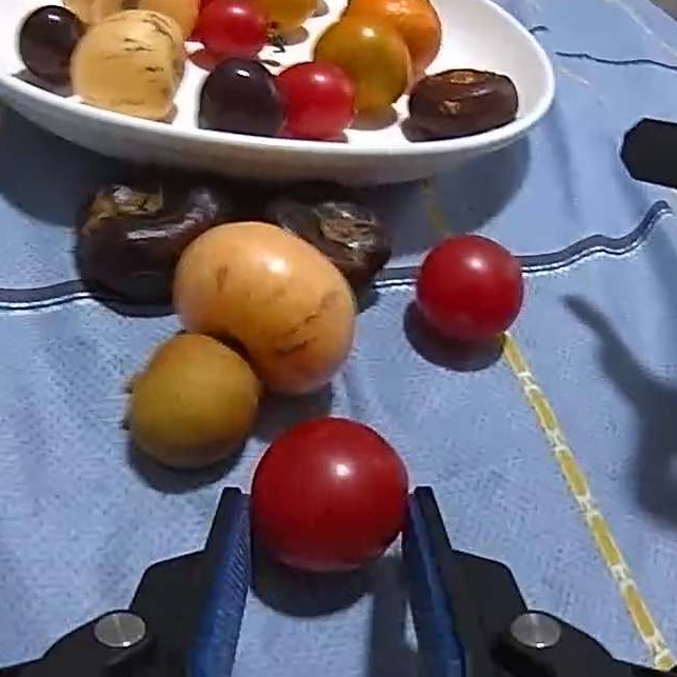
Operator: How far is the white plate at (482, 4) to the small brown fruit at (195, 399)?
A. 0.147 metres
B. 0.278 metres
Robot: B.
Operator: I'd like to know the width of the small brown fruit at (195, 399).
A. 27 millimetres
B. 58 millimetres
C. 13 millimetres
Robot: A.
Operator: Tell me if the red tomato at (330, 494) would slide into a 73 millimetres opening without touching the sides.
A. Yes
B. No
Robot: A.
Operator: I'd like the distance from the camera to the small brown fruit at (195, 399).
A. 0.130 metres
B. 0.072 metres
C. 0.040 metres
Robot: A.
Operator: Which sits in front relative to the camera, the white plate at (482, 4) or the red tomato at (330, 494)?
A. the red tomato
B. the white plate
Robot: A.
